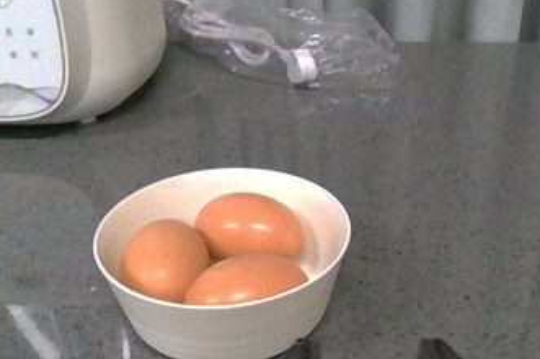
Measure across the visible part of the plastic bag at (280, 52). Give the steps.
Actual size ≈ 6.9 cm
Opposite edges: (275, 80), (290, 6)
Size in pixels = sqrt((290 - 275)^2 + (80 - 6)^2) = 76 px
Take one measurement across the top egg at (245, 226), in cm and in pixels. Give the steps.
Actual size ≈ 5.2 cm
Opposite edges: (196, 226), (300, 226)
Size in pixels = 300 - 196 = 104 px
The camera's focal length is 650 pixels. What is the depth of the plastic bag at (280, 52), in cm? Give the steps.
Depth = focal length * actual size / size in pixels = 650 * 6.9 / 76 = 59.0 cm
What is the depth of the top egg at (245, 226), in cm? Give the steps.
Depth = focal length * actual size / size in pixels = 650 * 5.2 / 104 = 32.5 cm
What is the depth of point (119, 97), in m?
0.52
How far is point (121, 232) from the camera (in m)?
0.31
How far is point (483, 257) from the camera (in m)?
0.36
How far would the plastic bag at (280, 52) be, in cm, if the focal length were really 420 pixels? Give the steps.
Depth = focal length * actual size / size in pixels = 420 * 6.9 / 76 = 38.1 cm
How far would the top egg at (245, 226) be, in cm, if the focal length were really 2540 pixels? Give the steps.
Depth = focal length * actual size / size in pixels = 2540 * 5.2 / 104 = 127.0 cm
